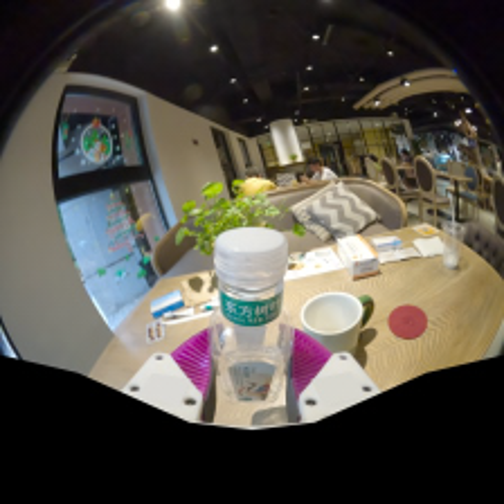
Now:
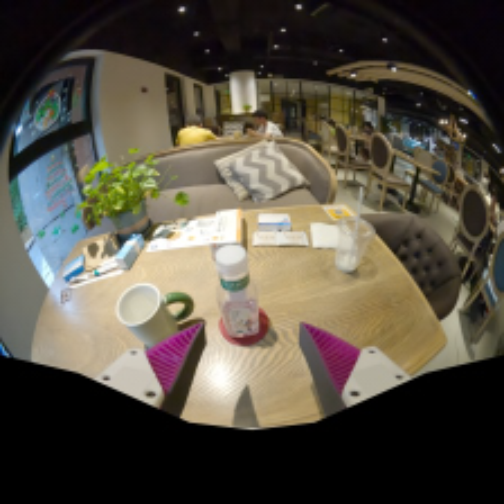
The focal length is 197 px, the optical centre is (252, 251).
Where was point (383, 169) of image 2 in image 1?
[430, 192]
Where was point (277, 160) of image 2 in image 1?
[350, 199]
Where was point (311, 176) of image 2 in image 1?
[381, 210]
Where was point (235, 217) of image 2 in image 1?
[359, 240]
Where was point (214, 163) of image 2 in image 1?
[290, 208]
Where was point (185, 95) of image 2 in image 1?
[232, 149]
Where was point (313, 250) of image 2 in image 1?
[425, 259]
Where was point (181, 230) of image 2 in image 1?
[301, 261]
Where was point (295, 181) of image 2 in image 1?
[369, 216]
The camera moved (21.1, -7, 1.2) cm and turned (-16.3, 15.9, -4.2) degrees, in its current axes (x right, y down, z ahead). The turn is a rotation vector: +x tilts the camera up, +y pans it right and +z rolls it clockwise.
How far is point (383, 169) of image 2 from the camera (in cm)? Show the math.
Same point in image 1: (430, 192)
Lens distortion: too large to triangulate
Estimated depth ~ 178.7 cm
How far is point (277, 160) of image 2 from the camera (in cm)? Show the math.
Same point in image 1: (350, 199)
Lens distortion: too large to triangulate
Estimated depth ~ 120.7 cm
